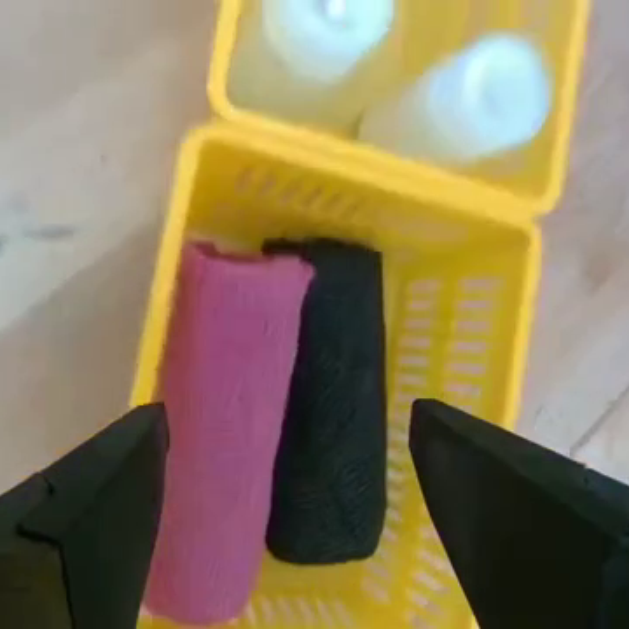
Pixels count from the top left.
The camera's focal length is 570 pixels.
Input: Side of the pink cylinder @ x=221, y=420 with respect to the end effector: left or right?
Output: left
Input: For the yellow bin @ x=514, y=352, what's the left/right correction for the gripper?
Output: right by 0.069 m
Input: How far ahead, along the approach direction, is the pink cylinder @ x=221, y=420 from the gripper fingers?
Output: about 0.025 m
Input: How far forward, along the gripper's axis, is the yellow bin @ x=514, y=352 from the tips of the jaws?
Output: about 0.053 m
